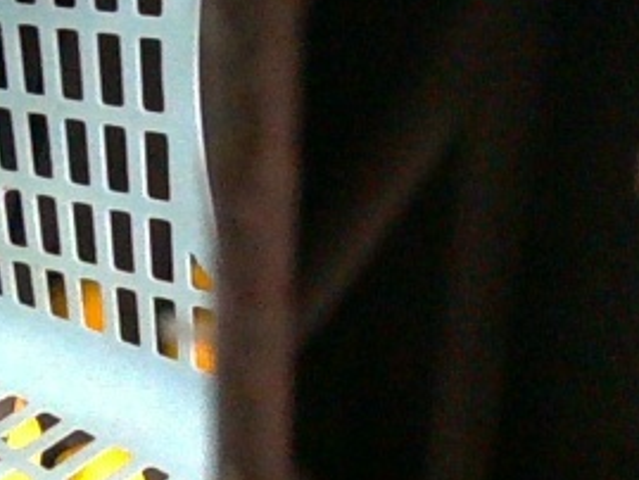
please estimate depth for the spot at (89, 177)
Use cm. Round it. Number only.
29
Work out how far the spot at (122, 288) is from the camera's viewpoint. Use cm. Round it. Number only.
30
Range to the spot at (105, 390) in cm? Round it. Number only.
30
Between the spot at (172, 172) and the spot at (89, 177), what's the distance in cm? Round it. Number only.
3
